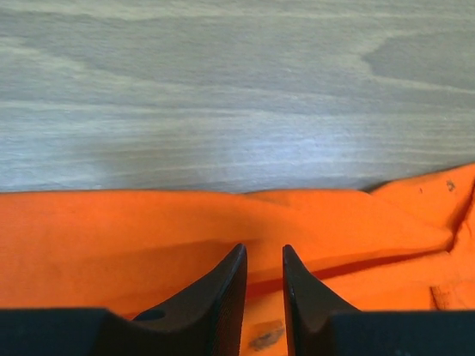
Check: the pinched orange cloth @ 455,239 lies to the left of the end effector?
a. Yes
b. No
b

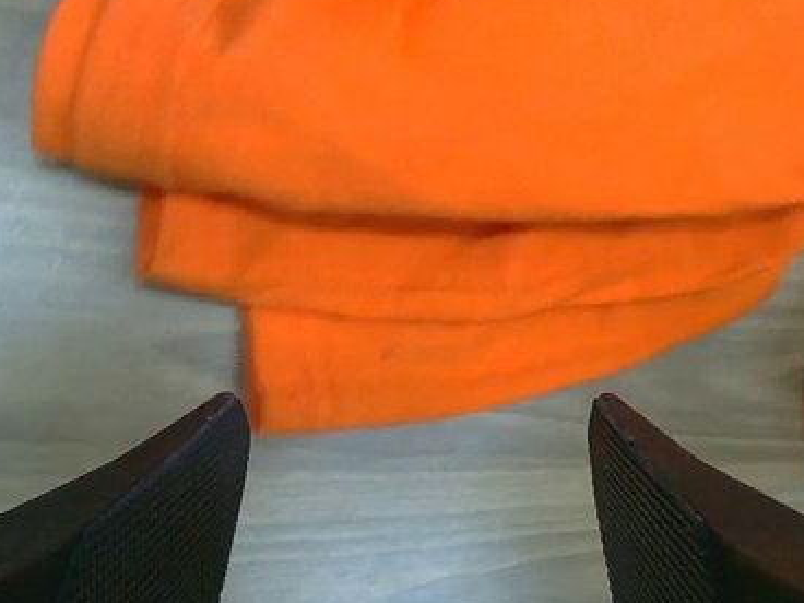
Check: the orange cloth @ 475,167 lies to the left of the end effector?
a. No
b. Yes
a

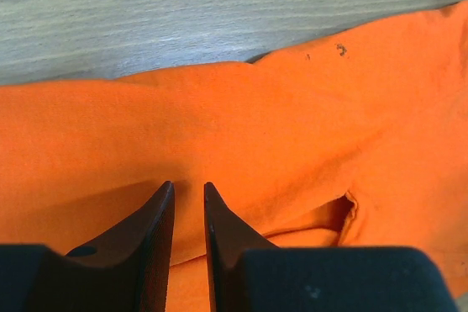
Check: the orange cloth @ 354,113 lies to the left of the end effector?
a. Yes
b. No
b

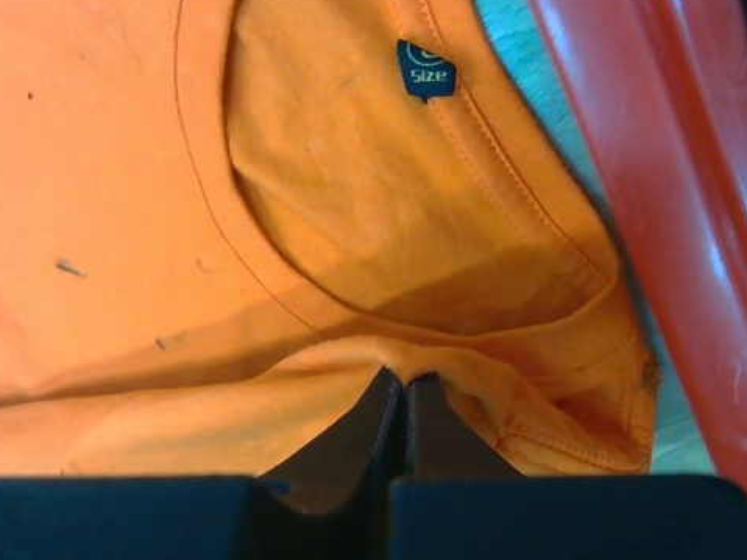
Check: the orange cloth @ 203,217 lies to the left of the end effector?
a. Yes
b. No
a

